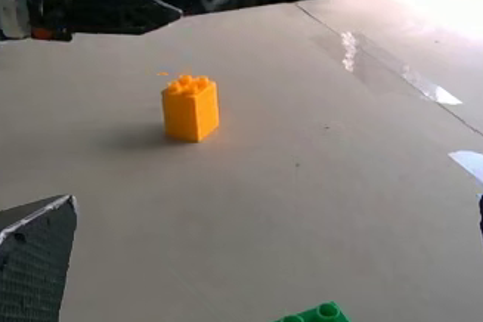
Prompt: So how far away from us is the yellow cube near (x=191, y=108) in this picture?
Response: 43.2 centimeters

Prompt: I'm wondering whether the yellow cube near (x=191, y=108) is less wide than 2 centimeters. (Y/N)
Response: N

